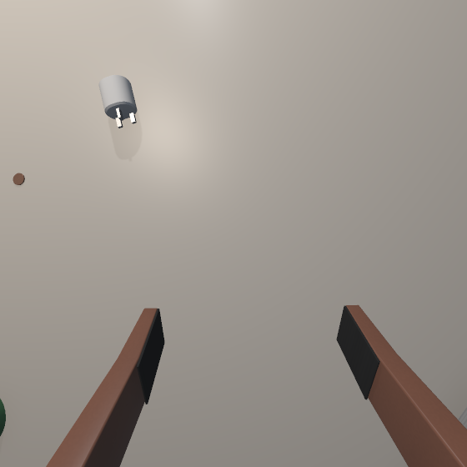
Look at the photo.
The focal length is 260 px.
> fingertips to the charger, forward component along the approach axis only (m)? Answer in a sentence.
To be level with the charger, the gripper must still advance 0.309 meters.
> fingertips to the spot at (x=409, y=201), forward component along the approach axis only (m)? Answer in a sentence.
To be level with the spot at (x=409, y=201), the gripper must still advance 0.229 meters.
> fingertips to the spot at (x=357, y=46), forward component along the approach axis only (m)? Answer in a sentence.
To be level with the spot at (x=357, y=46), the gripper must still advance 0.342 meters.
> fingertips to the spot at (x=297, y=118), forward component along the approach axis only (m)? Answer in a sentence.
To be level with the spot at (x=297, y=118), the gripper must still advance 0.303 meters.
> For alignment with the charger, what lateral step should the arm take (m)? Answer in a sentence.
I need to move sideways to line up with the charger, and the move is 0.162 meters left.
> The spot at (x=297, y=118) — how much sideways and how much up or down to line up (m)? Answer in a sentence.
In its own frame, the gripper should go toward the spot at (x=297, y=118) by 0.087 meters right and 0.086 meters up.
